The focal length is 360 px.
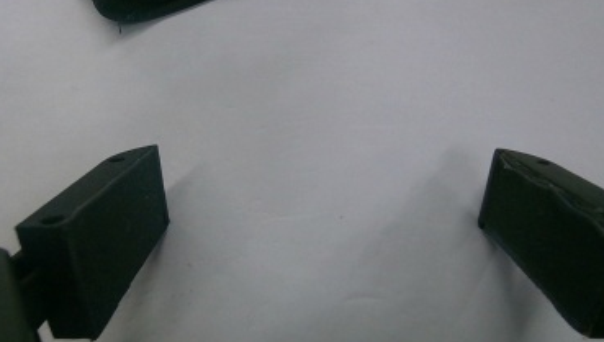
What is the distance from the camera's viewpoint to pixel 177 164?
0.105m

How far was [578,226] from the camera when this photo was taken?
2.51 inches

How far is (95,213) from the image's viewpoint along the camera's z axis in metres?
0.063

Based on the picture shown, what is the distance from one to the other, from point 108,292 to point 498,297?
91 millimetres

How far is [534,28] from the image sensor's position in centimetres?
13.3

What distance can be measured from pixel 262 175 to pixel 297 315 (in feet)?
0.130

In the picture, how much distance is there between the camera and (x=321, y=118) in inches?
4.47

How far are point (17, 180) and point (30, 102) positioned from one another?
28 mm

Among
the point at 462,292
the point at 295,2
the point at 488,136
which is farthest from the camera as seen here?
the point at 295,2

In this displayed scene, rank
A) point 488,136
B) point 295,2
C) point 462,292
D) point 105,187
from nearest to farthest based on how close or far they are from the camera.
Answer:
1. point 105,187
2. point 462,292
3. point 488,136
4. point 295,2

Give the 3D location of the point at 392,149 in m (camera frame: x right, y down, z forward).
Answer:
(0.028, -0.007, 0.109)

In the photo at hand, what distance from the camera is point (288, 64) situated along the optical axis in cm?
12.2

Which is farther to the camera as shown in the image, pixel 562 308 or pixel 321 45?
pixel 321 45

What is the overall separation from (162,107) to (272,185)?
0.045 m

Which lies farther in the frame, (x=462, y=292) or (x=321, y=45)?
(x=321, y=45)

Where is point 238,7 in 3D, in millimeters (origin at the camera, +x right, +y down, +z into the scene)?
(-24, -61, 133)

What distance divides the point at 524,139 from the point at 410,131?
0.037 m

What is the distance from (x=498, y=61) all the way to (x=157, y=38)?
0.121m

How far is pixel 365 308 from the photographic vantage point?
0.294 feet

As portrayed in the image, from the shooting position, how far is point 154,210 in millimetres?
83

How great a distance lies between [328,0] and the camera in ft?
0.447

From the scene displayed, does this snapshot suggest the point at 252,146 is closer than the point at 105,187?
No

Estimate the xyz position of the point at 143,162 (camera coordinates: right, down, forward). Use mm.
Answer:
(-35, -2, 78)
